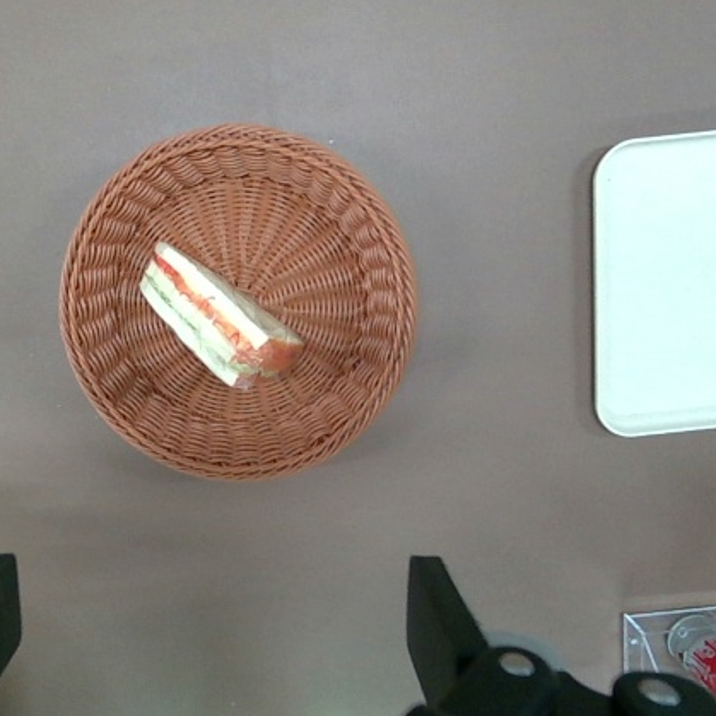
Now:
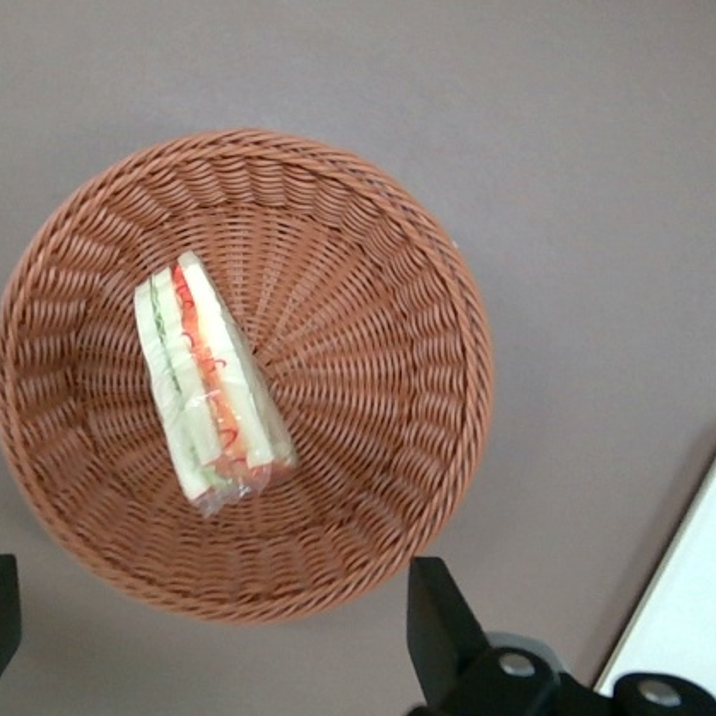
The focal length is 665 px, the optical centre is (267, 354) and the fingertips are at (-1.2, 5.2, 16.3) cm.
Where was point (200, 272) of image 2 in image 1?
[173, 251]
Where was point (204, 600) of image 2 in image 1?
[288, 458]
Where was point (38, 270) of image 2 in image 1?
[73, 305]
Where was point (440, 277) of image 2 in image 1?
[323, 171]
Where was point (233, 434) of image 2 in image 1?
[237, 335]
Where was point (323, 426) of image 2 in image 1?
[307, 308]
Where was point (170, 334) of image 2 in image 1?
[172, 298]
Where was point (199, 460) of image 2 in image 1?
[225, 361]
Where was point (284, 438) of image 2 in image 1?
[280, 327]
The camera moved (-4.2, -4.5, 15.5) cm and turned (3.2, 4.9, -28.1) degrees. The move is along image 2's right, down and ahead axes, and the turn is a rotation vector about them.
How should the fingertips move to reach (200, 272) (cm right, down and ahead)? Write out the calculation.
In image 1: (173, 251)
Lens distortion: small
Without the rotation = (173, 251) rotated by (-3.2, -4.9, 28.1) degrees = (169, 240)
Disparity in y = 240 - 272 = -32 px
Pixels from centre = 240 - 354 = -114 px
Depth = (focal length * move down - pixels from centre * move ahead) / disparity = (665 * (-4.5) - (-114) * 15.5) / (-32) = (-2992.5 - (-1767)) / (-32) = -1225.5 / (-32) = 38.3 cm
Right of the camera = (x - centre x) * depth / focal length = (200 - 267) * 38.3 / 665 = -3.9 cm
Down from the camera = (y - centre y) * depth / focal length = (272 - 354) * 38.3 / 665 = -4.7 cm
From the fingertips = (right, down, depth) - fingertips = (-3.9, -4.7, 38.3) - (-1.2, 5.2, 16.3) = (-2.7, -9.9, 22.0) cm
Between the fingers? no
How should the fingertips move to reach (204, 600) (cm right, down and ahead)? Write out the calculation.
In image 1: (288, 458)
Lens distortion: small
Without the rotation = (288, 458) rotated by (-3.2, -4.9, 28.1) degrees = (172, 479)
Disparity in y = 479 - 600 = -121 px
Pixels from centre = 479 - 354 = 125 px
Depth = (focal length * move down - pixels from centre * move ahead) / disparity = (665 * (-4.5) - 125 * 15.5) / (-121) = (-2992.5 - 1937.5) / (-121) = -4930 / (-121) = 40.7 cm
Right of the camera: about -3.9 cm
Down from the camera: about 15.2 cm
From the fingertips = (right, down, depth) - fingertips = (-3.9, 15.2, 40.7) - (-1.2, 5.2, 16.3) = (-2.7, 10.0, 24.4) cm
Between the fingers? no
